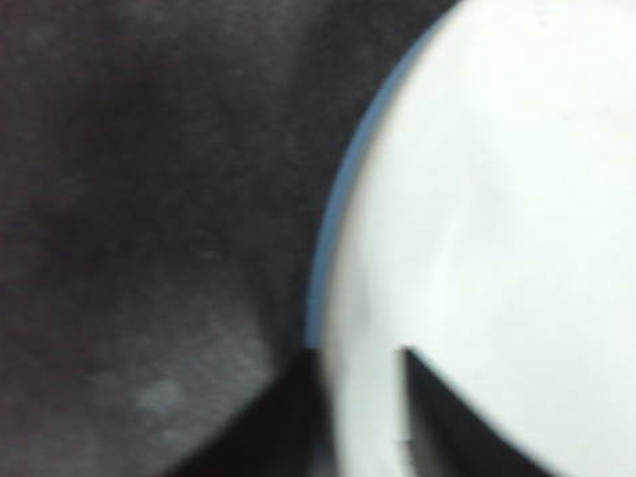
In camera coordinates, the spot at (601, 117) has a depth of one hundred sixty-seven millimetres.
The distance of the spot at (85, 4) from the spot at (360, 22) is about sixty-seven millimetres.
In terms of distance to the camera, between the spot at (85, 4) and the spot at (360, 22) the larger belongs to the spot at (360, 22).
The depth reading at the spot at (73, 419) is one hundred forty-three millimetres.
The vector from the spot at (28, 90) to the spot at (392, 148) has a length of eighty millimetres.
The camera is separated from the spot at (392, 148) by one hundred thirty-eight millimetres.
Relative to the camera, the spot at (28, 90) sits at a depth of one hundred thirty-seven millimetres.
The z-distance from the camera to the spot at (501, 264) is one hundred fifty-eight millimetres.
